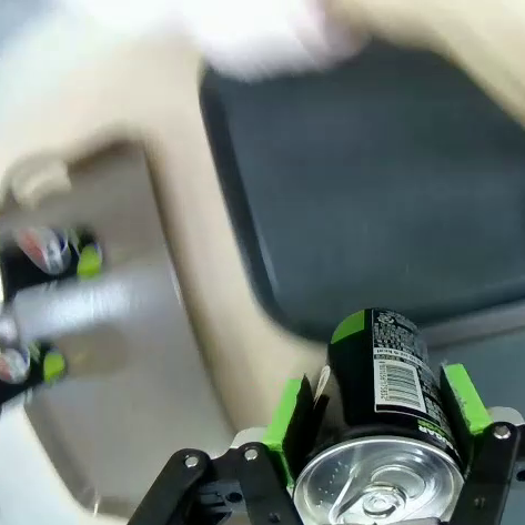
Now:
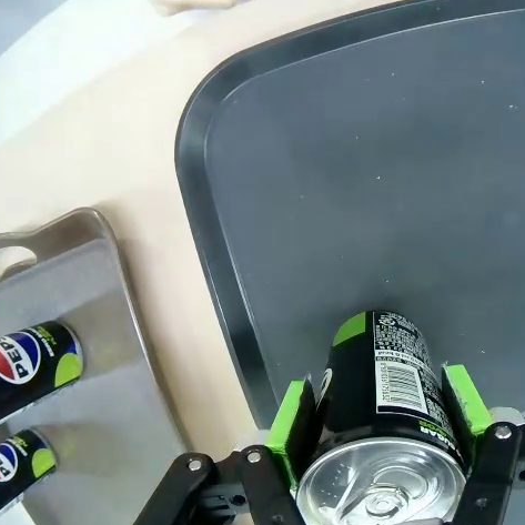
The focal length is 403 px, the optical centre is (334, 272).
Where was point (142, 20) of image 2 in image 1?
out of view
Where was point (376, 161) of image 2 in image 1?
[345, 74]
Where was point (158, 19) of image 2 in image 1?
out of view
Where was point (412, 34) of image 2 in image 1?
out of view
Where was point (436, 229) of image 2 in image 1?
[392, 123]
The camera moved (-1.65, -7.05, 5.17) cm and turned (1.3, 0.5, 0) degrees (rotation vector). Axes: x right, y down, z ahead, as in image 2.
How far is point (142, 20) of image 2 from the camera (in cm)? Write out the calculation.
Same point in image 1: out of view, so can't triangulate
Depth by eye ≈ 19.4 cm
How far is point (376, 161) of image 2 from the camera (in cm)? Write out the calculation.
Same point in image 1: (345, 74)
Lens distortion: too large to triangulate
Depth by eye ≈ 19.8 cm
